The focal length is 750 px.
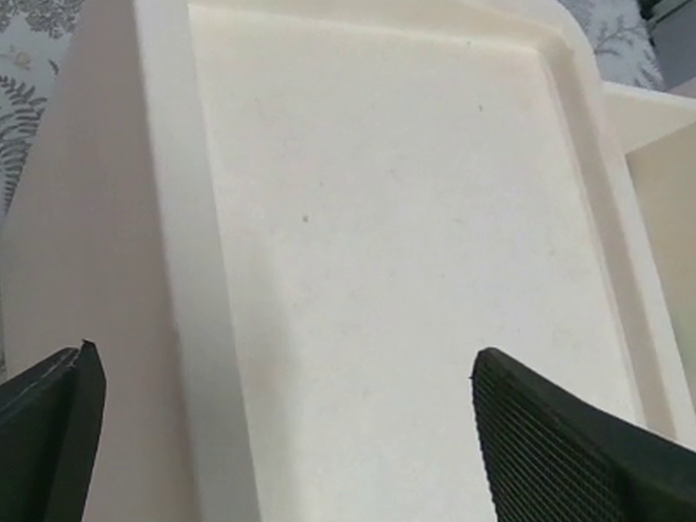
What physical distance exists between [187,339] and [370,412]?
82 millimetres

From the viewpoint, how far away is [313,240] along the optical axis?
22.8 centimetres

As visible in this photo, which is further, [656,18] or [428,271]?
[656,18]

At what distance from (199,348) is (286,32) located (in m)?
0.126

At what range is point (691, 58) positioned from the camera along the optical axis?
0.763 meters

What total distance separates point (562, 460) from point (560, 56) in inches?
9.16

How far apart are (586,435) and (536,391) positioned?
1.9cm

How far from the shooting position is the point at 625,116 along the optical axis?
36.9 cm

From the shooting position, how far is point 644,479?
82 mm

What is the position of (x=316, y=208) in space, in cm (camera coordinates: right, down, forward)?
(-1.0, -1.6, 23.2)

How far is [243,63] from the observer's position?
0.232m

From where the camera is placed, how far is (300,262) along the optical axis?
0.738 ft

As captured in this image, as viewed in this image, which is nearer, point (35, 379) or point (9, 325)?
point (35, 379)

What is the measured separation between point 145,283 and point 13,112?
0.319 m

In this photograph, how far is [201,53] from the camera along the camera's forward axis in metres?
0.225

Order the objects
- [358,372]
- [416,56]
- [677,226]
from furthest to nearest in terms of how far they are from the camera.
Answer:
[677,226] > [416,56] > [358,372]

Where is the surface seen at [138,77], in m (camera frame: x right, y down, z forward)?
(-0.050, -0.044, 0.176)

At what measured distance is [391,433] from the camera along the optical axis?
0.736 ft

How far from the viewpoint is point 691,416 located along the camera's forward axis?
0.895 feet

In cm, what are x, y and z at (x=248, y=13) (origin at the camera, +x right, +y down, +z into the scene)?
(-3.2, -7.9, 23.7)

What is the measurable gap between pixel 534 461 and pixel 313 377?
0.112 m

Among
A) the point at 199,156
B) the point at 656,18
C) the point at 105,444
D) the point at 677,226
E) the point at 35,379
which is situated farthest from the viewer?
the point at 656,18

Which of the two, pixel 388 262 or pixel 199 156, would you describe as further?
pixel 388 262
